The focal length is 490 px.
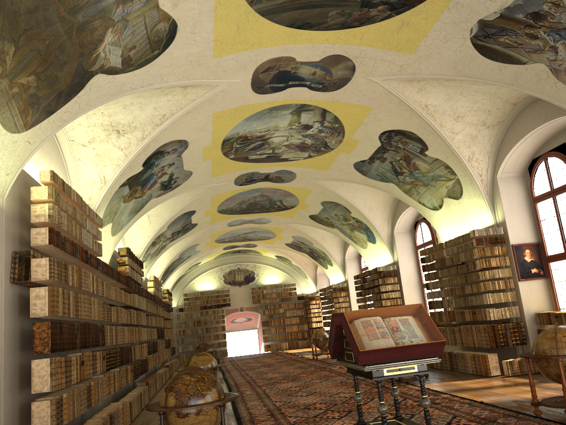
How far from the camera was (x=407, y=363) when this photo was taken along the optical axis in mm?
6763

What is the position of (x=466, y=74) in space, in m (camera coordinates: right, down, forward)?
(3.97, -3.19, 10.60)

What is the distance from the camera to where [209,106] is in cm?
1178

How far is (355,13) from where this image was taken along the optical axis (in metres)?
9.30

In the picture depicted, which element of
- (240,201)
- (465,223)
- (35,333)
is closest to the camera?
(35,333)

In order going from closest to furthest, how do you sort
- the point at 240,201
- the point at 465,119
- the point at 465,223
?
the point at 465,119 → the point at 465,223 → the point at 240,201

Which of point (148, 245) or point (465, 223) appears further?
point (148, 245)

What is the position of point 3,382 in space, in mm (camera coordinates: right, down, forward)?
(-3967, 2262, 6945)

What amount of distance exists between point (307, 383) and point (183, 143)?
26.7 feet

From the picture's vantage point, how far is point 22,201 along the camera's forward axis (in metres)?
8.48

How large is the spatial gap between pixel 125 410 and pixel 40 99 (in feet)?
22.7

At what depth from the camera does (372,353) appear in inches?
262

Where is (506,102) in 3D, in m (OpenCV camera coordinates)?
(5.54, -2.98, 12.17)

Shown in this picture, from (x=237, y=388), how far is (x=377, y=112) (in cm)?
960

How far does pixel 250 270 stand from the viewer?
37.9 m

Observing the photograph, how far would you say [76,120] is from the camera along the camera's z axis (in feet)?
34.9

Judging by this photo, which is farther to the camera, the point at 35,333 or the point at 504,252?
the point at 504,252

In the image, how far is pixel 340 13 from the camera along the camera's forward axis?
9277 mm

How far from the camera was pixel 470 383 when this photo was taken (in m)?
11.9

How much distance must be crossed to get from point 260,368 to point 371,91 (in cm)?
1457

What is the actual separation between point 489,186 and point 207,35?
907 cm

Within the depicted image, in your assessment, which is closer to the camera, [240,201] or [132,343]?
[132,343]

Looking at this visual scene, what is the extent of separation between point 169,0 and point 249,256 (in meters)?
31.2
